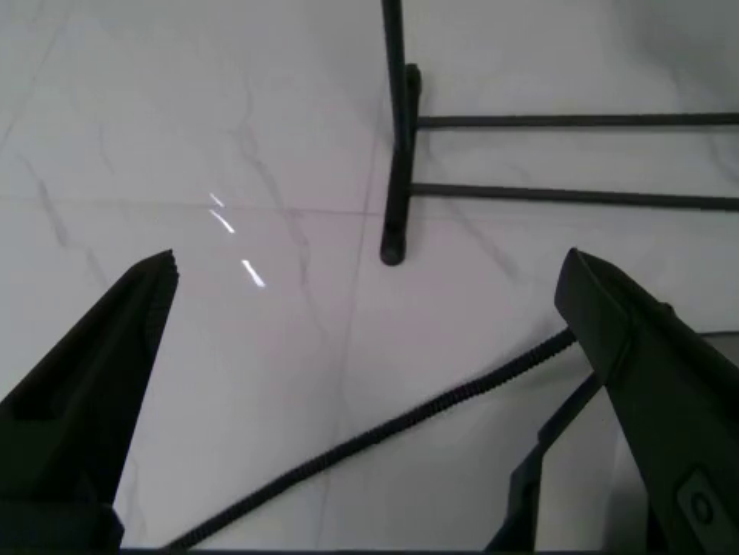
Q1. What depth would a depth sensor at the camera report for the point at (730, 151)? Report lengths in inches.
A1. 34.3

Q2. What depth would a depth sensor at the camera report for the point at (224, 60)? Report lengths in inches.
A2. 41.1

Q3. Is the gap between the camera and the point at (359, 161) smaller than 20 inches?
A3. No.

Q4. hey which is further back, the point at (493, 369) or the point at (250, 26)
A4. point at (250, 26)

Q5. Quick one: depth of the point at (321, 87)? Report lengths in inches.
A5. 39.2

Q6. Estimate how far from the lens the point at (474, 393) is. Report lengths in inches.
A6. 29.2

